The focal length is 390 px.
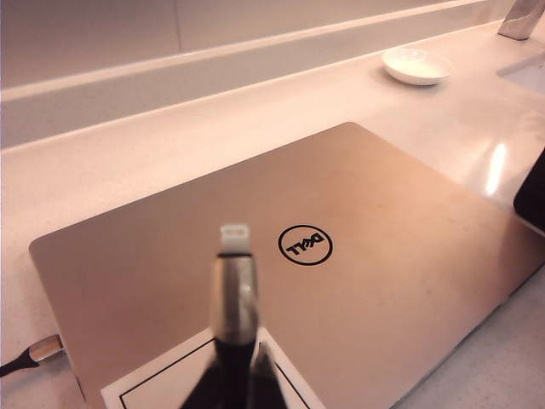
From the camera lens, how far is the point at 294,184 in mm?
336

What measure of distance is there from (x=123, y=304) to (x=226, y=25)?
36.0 cm

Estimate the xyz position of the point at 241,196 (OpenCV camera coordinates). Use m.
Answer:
(-0.032, -0.008, 0.320)

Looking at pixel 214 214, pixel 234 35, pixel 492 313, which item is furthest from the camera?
pixel 234 35

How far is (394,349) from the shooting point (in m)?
0.226

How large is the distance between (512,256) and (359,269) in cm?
11.7

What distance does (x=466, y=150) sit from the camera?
431 mm

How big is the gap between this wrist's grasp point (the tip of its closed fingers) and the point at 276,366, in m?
0.130

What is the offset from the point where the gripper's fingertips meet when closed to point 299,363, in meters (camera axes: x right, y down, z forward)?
(0.020, 0.050, 0.122)

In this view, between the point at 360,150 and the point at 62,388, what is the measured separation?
0.304 m

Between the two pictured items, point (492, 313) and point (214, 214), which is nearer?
point (492, 313)

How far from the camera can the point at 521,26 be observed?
2.326 feet

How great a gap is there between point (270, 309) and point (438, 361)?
0.332 feet

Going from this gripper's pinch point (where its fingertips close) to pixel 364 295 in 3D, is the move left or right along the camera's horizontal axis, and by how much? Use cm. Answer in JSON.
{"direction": "right", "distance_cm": 6.4}

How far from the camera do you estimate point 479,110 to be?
19.89 inches

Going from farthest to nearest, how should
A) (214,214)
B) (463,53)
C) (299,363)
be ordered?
(463,53) > (214,214) > (299,363)

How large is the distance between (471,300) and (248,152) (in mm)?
248

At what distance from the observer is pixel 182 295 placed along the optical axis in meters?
0.245

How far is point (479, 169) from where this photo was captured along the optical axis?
0.404 metres

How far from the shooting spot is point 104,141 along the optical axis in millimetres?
403

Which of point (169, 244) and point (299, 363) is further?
point (169, 244)

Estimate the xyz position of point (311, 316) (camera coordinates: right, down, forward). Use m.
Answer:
(0.019, 0.069, 0.239)

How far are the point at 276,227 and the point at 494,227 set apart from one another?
174 mm

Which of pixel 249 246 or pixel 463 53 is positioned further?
pixel 463 53

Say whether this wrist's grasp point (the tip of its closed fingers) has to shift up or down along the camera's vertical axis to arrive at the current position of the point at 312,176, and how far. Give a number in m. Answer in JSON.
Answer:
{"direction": "up", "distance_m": 0.064}

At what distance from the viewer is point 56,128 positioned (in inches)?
15.76

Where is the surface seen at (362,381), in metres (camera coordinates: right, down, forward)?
(0.045, 0.096, 0.212)
